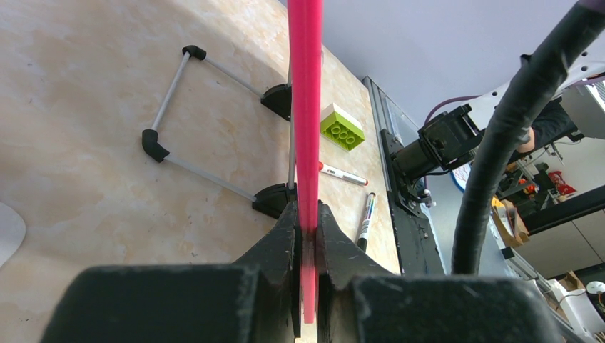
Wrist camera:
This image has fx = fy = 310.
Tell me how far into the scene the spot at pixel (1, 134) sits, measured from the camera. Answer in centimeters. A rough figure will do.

17 centimeters

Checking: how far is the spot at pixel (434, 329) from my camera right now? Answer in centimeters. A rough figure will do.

3 centimeters

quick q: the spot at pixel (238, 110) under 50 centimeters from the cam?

yes

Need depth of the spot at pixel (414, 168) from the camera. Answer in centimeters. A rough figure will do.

54 centimeters

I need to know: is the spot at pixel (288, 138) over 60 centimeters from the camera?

no

